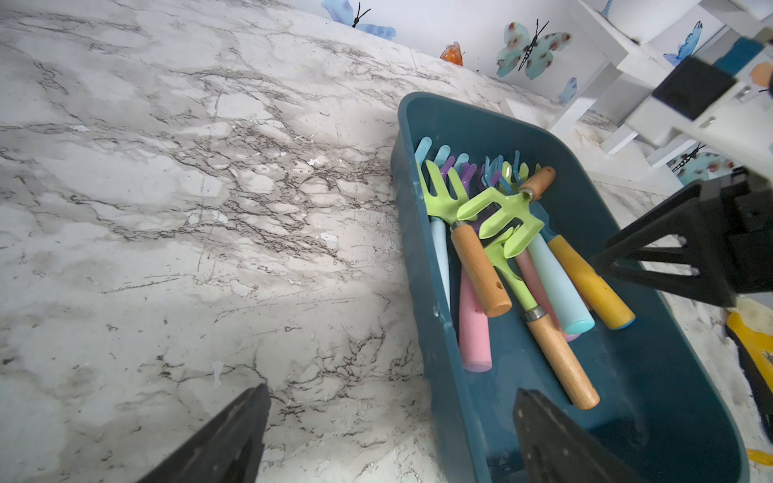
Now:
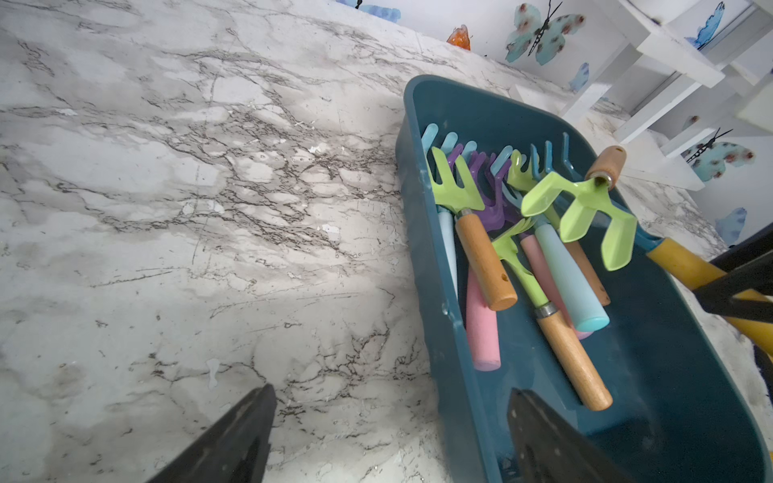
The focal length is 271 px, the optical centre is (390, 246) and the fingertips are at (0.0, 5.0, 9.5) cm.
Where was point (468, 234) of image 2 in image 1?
[463, 244]
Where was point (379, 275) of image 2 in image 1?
[375, 281]
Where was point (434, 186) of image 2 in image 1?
[426, 197]
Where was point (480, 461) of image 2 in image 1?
[470, 458]
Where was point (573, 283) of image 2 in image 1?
[560, 288]
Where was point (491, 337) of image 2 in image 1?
[483, 340]
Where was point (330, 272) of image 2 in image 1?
[328, 278]
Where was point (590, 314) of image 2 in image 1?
[576, 317]
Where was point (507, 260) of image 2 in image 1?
[498, 267]
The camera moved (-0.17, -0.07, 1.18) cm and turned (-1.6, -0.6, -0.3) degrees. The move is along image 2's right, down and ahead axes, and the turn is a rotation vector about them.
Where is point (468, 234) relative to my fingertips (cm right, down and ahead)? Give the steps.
In image 1: (463, 244)
Lens distortion: small
With the camera's turn undone = (463, 244) rotated by (1.6, 0.6, 0.3) degrees = (466, 237)
Shift in y = 237 - 234 = 3 px, too small to triangulate
Estimated depth ~ 22.4 cm
Right of the camera = (x - centre x) * depth / focal length = (468 - 390) * 22.4 / 271 = 6.4 cm
Down from the camera = (y - centre y) * depth / focal length = (234 - 246) * 22.4 / 271 = -1.0 cm
From the fingertips = (right, down, depth) - fingertips = (6.4, -1.0, 22.4) - (0.0, 5.0, 9.5) = (6.4, -6.0, 12.9) cm
Between the fingers? no
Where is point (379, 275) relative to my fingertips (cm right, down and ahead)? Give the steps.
In image 1: (375, 281)
Lens distortion: small
With the camera's turn undone = (375, 281) rotated by (1.6, 0.6, 0.3) degrees = (378, 273)
Shift in y = 273 - 275 = -2 px, too small to triangulate
Estimated depth ~ 22.7 cm
Right of the camera = (x - centre x) * depth / focal length = (379 - 390) * 22.7 / 271 = -0.9 cm
Down from the camera = (y - centre y) * depth / focal length = (275 - 246) * 22.7 / 271 = 2.4 cm
From the fingertips = (right, down, depth) - fingertips = (-0.9, 2.4, 22.7) - (0.0, 5.0, 9.5) = (-0.9, -2.6, 13.2) cm
Between the fingers? no
